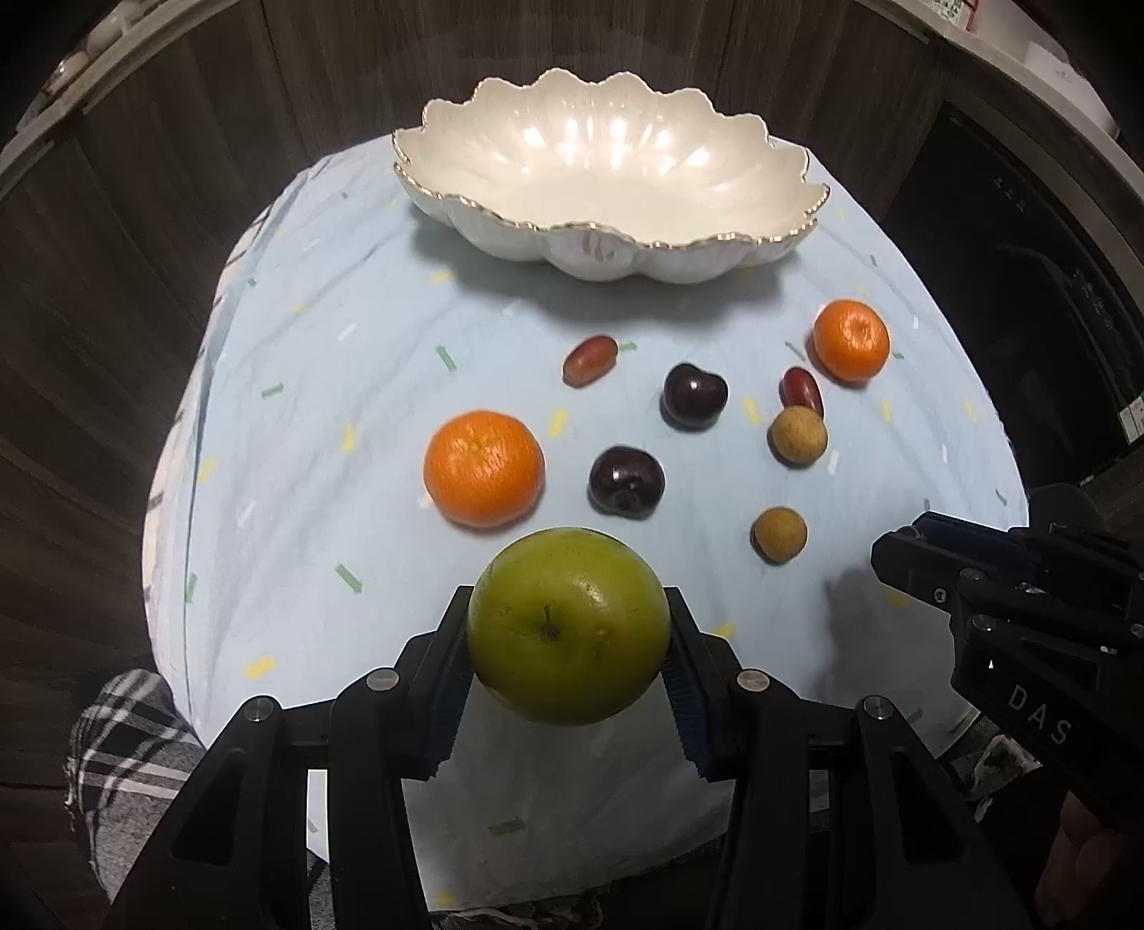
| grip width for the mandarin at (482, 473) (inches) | 2 |
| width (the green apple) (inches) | 2 |
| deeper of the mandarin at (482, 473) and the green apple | mandarin |
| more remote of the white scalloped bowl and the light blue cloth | white scalloped bowl |
